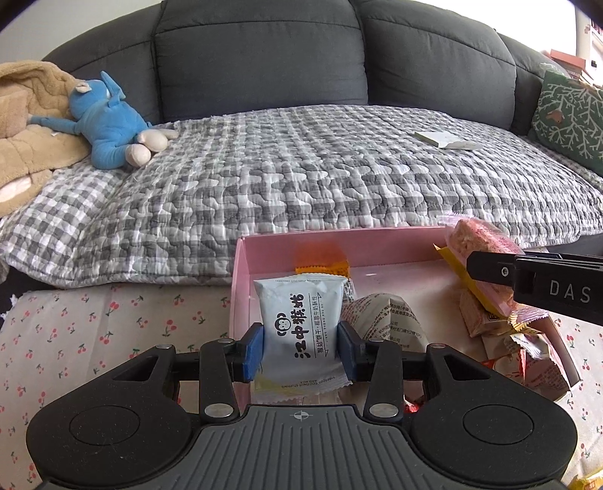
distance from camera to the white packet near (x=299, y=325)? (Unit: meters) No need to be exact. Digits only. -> 0.14
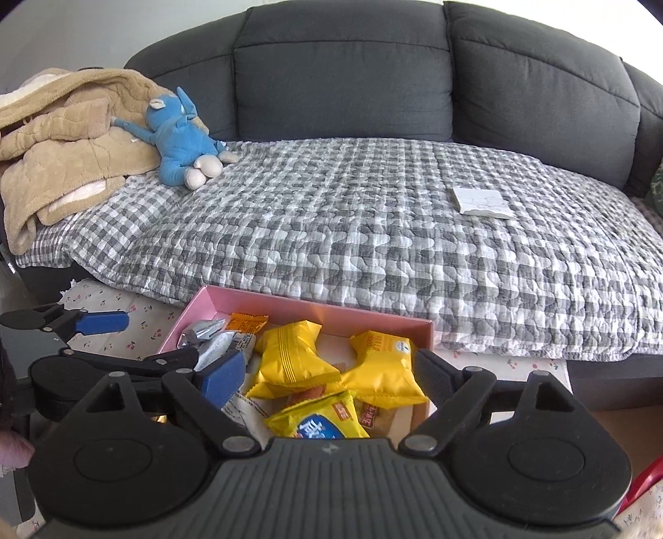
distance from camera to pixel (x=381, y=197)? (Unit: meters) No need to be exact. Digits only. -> 0.42
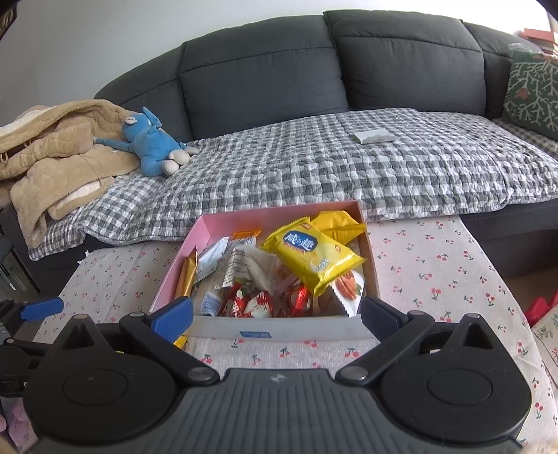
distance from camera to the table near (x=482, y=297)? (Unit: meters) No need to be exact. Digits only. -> 0.23
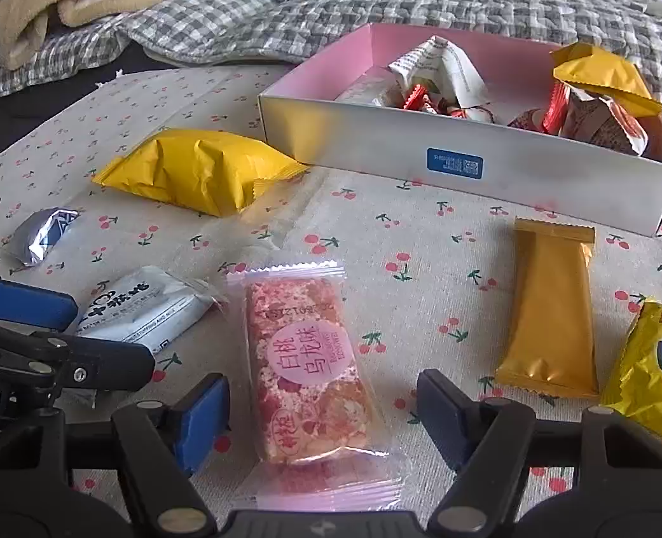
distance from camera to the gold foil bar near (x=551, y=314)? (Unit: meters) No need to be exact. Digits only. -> 0.17
